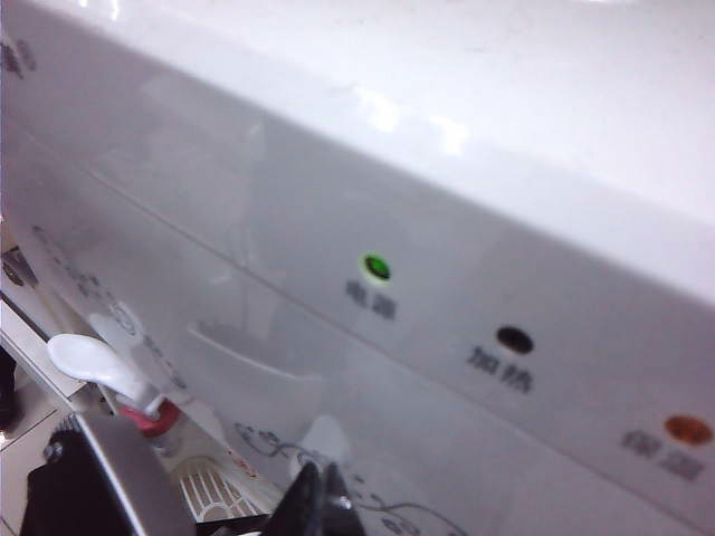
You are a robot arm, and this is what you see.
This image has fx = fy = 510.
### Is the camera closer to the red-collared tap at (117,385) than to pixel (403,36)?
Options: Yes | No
No

